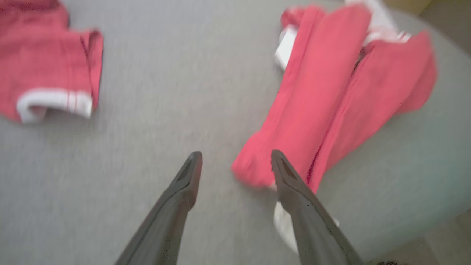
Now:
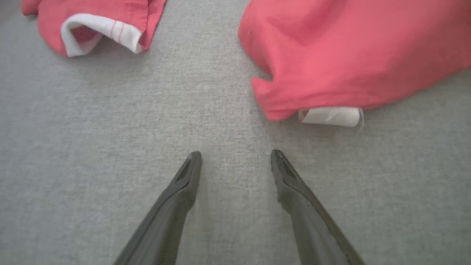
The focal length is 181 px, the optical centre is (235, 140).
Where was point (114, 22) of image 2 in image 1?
[67, 96]
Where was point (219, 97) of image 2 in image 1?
[165, 142]
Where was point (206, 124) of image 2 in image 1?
[159, 164]
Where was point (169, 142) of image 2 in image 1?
[134, 182]
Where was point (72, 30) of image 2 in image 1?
[29, 106]
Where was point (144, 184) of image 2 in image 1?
[122, 216]
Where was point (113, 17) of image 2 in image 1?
[59, 81]
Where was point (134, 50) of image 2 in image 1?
[89, 117]
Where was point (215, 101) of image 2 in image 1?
[162, 145]
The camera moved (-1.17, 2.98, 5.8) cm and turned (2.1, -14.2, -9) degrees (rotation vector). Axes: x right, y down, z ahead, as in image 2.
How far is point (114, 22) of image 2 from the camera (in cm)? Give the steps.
In image 1: (67, 96)
Lens distortion: too large to triangulate
Estimated depth ≈ 11.6 cm
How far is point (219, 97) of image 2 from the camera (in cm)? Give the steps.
In image 1: (165, 142)
Lens distortion: small
Corrected for the turn = (165, 142) rotated by (-2.1, 14.2, 9) degrees = (213, 141)
Disparity in y = 141 − 97 = 44 px
Pixels from centre = 141 − 140 = 1 px
Depth = (focal length × move down − pixels from centre × move ahead) / disparity = (181 × 2.98 − 1 × 5.8) / 44 = (539.38 − 5.8) / 44 = 533.58 / 44 = 12.1 cm
